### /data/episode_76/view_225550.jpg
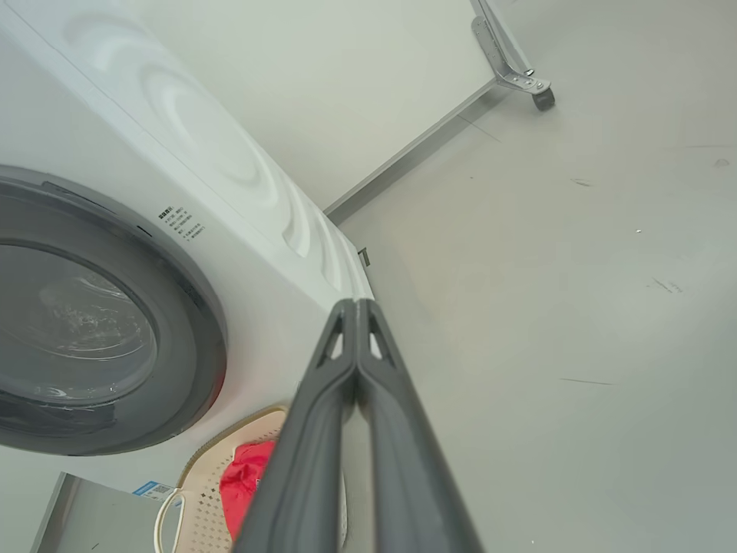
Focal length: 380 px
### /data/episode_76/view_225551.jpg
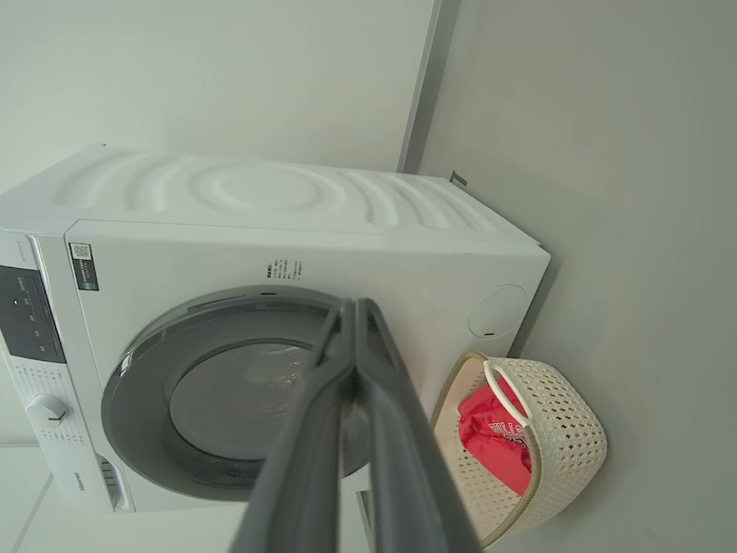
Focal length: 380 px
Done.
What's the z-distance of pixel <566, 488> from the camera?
Approx. 459 mm
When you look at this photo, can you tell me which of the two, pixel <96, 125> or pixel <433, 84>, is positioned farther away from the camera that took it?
Pixel <433, 84>
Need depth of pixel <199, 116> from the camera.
Approx. 907 mm
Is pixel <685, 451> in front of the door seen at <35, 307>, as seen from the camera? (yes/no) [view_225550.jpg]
Yes
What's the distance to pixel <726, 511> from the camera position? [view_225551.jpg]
Approx. 351 mm
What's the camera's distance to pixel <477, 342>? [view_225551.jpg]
Approx. 597 mm
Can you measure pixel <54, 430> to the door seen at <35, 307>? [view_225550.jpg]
Approx. 202 mm
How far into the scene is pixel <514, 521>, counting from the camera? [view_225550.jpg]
Approx. 414 mm
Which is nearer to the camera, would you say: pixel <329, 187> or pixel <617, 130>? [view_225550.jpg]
Pixel <617, 130>
